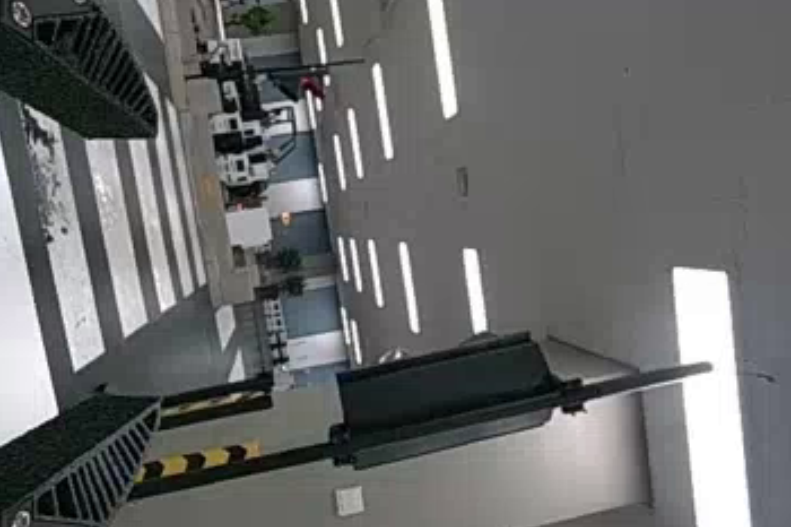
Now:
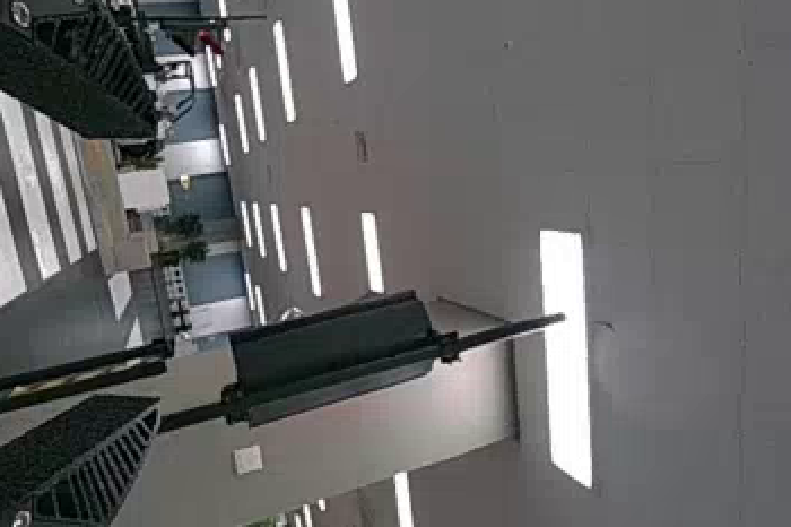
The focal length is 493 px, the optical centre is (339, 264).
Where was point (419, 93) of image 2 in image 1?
[525, 126]
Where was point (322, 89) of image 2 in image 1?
[420, 126]
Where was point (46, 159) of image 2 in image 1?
[167, 203]
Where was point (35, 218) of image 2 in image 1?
[156, 256]
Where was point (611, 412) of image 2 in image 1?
[779, 484]
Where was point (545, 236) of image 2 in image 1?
[680, 274]
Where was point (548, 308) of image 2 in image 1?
[685, 356]
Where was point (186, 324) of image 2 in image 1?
[283, 356]
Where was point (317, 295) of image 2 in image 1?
[415, 331]
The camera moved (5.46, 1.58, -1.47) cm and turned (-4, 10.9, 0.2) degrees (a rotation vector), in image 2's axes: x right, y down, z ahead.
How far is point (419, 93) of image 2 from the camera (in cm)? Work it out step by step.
In image 1: (525, 126)
Lens distortion: small
Without the rotation = (525, 126) rotated by (4, -10.9, -0.2) degrees = (426, 96)
Shift in x = 426 − 419 = 7 px, too small to triangulate
Depth by eye ≈ 322.9 cm
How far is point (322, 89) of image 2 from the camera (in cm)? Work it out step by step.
In image 1: (420, 126)
Lens distortion: small
Without the rotation = (420, 126) rotated by (4, -10.9, -0.2) degrees = (326, 90)
Shift in x = 326 − 322 = 4 px, too small to triangulate
Depth by eye ≈ 523.3 cm
